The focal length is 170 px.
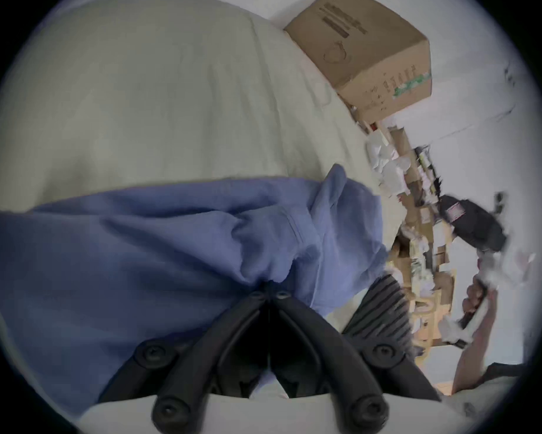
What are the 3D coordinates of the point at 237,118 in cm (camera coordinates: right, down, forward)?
(-3.2, -9.5, 14.1)

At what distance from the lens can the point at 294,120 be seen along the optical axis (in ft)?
0.676

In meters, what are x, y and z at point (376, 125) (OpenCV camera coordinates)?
(0.681, -0.582, 0.833)

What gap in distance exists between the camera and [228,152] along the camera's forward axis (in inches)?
5.01

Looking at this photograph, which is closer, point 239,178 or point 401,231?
point 239,178

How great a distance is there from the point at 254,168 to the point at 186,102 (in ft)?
0.287

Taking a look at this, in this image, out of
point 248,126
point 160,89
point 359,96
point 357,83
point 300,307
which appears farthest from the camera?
point 359,96

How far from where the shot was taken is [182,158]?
0.102m

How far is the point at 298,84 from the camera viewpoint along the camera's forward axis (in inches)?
10.45

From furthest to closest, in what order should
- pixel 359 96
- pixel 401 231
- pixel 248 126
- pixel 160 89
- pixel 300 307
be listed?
pixel 401 231, pixel 359 96, pixel 248 126, pixel 160 89, pixel 300 307

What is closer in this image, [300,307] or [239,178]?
[300,307]

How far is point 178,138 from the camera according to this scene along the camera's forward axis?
0.102m

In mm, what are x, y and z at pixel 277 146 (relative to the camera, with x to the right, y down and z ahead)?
(7, -75, 168)

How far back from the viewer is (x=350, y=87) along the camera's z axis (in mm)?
483

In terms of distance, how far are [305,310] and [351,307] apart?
0.220 m

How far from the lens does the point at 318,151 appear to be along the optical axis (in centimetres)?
22.5

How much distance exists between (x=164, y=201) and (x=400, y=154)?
169.7 cm

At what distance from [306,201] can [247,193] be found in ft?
0.224

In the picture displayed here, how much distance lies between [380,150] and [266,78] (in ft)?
1.914

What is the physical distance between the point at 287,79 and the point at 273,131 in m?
0.175

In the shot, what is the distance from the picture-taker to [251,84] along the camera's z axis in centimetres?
17.0

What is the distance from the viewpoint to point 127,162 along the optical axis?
0.077 m

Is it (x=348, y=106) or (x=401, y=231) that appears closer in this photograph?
(x=348, y=106)
